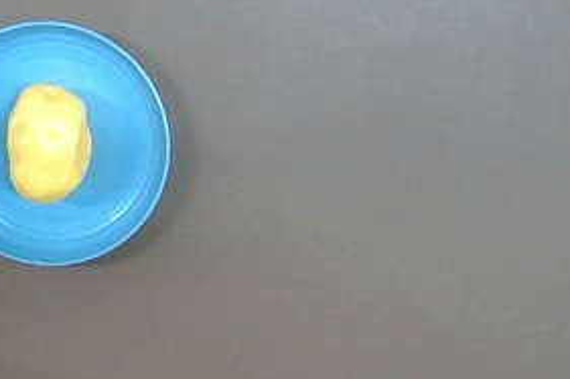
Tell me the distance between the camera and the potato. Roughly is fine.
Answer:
about 60 cm
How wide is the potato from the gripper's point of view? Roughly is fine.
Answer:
about 7 cm
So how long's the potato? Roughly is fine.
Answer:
about 9 cm
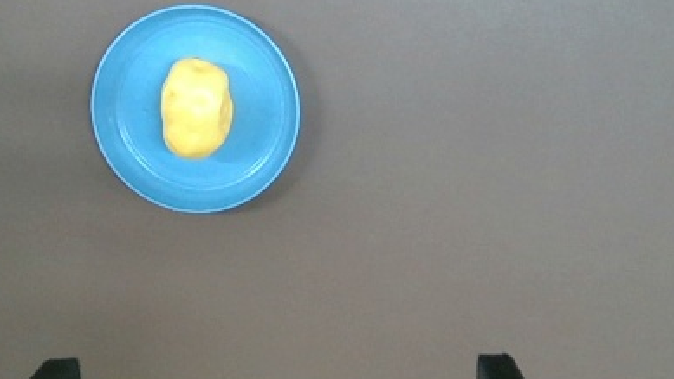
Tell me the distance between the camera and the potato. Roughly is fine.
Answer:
about 61 cm
